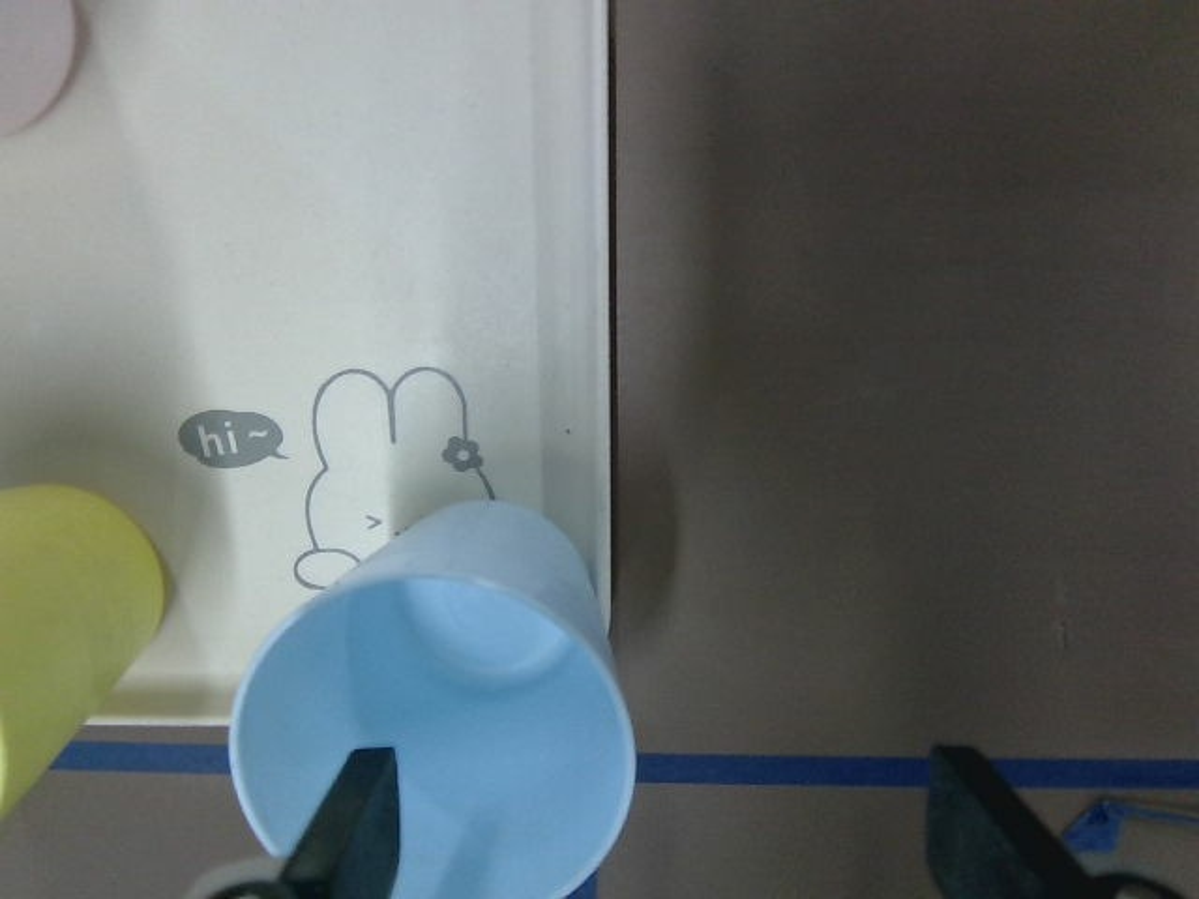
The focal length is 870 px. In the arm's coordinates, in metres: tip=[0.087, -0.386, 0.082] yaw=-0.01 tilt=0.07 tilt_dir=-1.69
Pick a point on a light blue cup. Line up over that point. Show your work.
Light blue cup: pixel (459, 654)
Spot straight below the gripper: (652, 597)
Gap right in the picture: about -0.055 m
Gap up in the picture: about -0.016 m
Picture right, in the arm's axes = (cos(yaw), sin(yaw)) = (cos(-0.01), sin(-0.01)) = (1.000, -0.010)
Picture up, in the arm's axes = (-sin(yaw), cos(yaw)) = (0.010, 1.000)
Move = gap right * picture right + gap up * picture up = -0.055 * (1.000, -0.010) + (-0.016) * (0.010, 1.000) = (-0.055, -0.015) m
Target = tip + move = (0.087, -0.386) + (-0.055, -0.015) = (0.032, -0.401) m
Distance to move = sqrt((-0.055)^2 + (-0.015)^2) = 0.057 m
Lined up before the move (within 0.02 m)? 0.057 >= 0.02, so no
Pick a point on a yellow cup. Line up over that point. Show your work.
Yellow cup: pixel (81, 572)
Spot straight below the gripper: (652, 597)
Gap right in the picture: about -0.136 m
Gap up in the picture: about 0.024 m
Picture right, in the arm's axes = (cos(yaw), sin(yaw)) = (cos(-0.01), sin(-0.01)) = (1.000, -0.010)
Picture up, in the arm's axes = (-sin(yaw), cos(yaw)) = (0.010, 1.000)
Move = gap right * picture right + gap up * picture up = -0.136 * (1.000, -0.010) + 0.024 * (0.010, 1.000) = (-0.136, 0.025) m
Target = tip + move = (0.087, -0.386) + (-0.136, 0.025) = (-0.049, -0.361) m
Distance to move = sqrt((-0.136)^2 + 0.025^2) = 0.138 m
Lined up before the move (within 0.02 m)? 0.138 >= 0.02, so no
